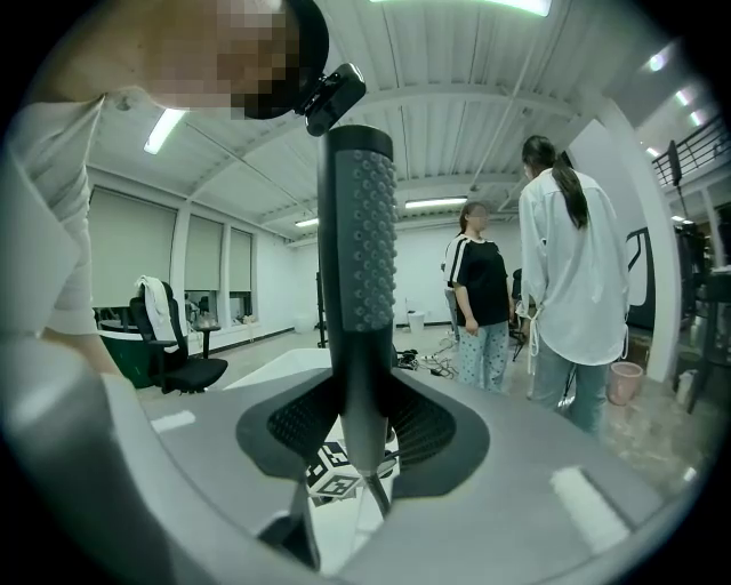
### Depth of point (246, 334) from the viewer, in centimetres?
About 328 cm.

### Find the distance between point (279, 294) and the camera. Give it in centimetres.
It's 434 cm away.

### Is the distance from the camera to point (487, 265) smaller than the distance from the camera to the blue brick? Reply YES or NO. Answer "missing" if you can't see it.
missing

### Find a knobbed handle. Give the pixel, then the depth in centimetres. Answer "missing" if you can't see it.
(356, 264), 7 cm

